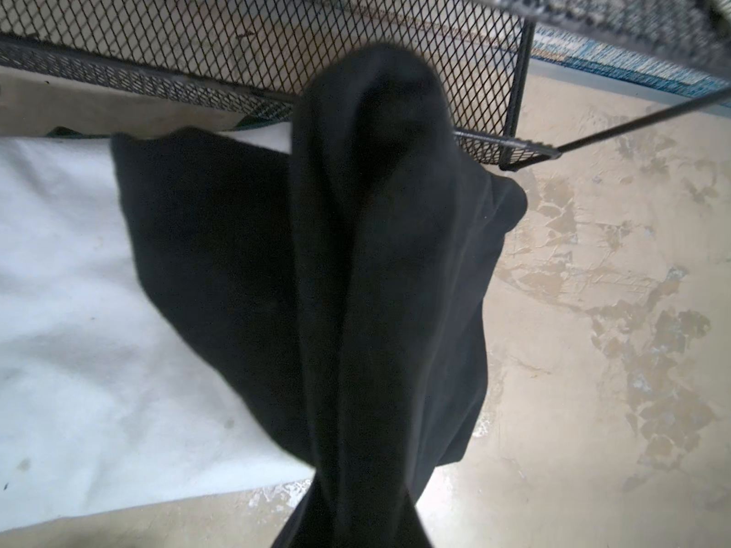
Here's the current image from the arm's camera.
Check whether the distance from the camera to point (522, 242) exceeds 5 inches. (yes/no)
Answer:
yes
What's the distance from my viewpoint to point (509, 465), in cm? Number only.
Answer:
29.0
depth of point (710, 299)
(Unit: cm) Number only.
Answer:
31.1
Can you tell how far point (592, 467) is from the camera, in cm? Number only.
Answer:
30.4
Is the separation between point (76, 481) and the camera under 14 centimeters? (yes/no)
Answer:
no
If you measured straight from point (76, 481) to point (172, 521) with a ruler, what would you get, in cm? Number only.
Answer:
9.3
